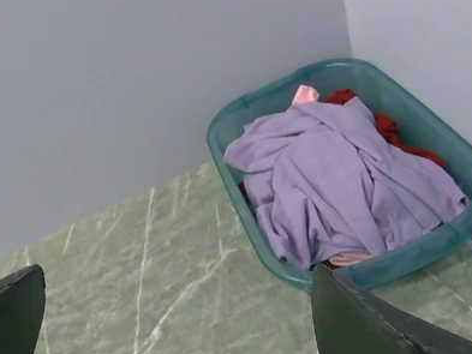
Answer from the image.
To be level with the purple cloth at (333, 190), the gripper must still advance 27.8 cm.
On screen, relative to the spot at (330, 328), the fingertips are higher.
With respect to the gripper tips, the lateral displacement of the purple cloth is 15.8 cm right.
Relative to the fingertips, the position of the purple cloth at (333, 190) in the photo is higher.
